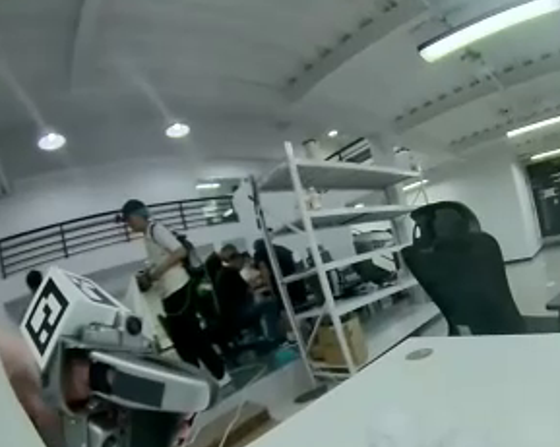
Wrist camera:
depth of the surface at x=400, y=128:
4.2 m.
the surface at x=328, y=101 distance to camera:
3.6 m.
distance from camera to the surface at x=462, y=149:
5.0 m.
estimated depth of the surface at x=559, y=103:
3.4 m.
